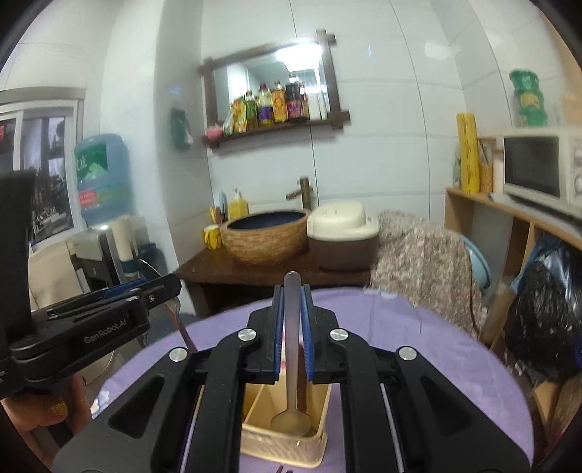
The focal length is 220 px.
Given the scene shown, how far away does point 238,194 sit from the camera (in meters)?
1.159

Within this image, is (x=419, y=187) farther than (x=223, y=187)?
No

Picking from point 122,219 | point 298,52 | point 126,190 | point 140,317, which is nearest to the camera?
point 140,317

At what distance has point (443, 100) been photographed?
80.6cm

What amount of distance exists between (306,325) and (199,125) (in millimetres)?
1277

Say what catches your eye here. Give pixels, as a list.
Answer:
- metal spoon (291, 418)
- utensil holder (284, 446)

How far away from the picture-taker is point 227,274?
797mm

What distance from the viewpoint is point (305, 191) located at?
1025 millimetres

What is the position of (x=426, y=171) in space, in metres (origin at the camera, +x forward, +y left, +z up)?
(0.956, -0.688, 0.324)

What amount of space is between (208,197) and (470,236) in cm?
150.5

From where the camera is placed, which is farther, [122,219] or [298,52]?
[298,52]

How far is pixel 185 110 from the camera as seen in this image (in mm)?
932

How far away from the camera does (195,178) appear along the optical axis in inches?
41.68

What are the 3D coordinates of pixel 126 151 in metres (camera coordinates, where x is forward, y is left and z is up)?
(0.796, 0.784, 0.400)

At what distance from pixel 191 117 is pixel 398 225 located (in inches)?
44.24

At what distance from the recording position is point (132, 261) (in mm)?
722

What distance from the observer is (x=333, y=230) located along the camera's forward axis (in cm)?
64.2

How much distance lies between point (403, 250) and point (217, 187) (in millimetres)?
1008
